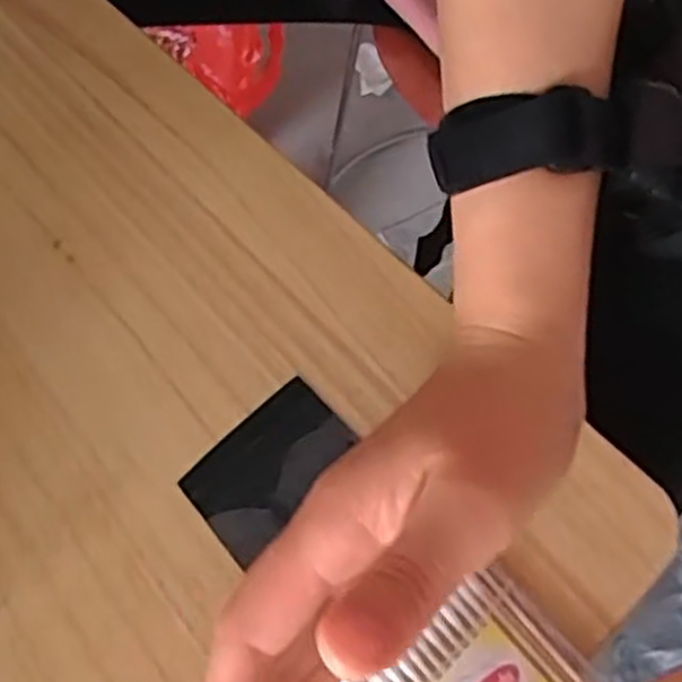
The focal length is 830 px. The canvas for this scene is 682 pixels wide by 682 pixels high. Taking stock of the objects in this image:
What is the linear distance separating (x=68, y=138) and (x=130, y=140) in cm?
2.8

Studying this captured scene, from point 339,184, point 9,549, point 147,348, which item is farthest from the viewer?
point 339,184

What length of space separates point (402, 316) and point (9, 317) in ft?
0.51

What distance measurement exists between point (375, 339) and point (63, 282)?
0.13 metres

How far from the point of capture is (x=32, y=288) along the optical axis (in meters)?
0.33

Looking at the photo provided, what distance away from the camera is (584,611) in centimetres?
30.8

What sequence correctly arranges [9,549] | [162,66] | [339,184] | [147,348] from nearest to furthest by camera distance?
[9,549] < [147,348] < [162,66] < [339,184]

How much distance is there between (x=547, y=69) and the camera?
270 mm

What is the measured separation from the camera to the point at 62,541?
0.29m

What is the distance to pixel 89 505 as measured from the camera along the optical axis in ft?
0.98

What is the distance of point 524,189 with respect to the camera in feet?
0.89

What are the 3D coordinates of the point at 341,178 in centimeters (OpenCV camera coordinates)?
(-0.1, -18.5, 93.6)

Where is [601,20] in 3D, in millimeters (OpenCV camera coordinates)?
(85, -106, 275)

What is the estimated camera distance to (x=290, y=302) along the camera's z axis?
0.33 m

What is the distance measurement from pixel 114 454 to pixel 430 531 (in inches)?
5.20

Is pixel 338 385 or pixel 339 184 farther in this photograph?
pixel 339 184

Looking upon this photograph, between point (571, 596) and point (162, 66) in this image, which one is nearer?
point (571, 596)

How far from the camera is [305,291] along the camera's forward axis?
0.34 m

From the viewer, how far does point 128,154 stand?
34.9 centimetres

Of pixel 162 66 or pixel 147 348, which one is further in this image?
pixel 162 66

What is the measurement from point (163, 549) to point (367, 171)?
2.304 feet

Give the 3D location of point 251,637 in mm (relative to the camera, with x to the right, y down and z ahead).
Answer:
(-25, 77, 237)

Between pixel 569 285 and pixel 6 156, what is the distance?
23.7 cm
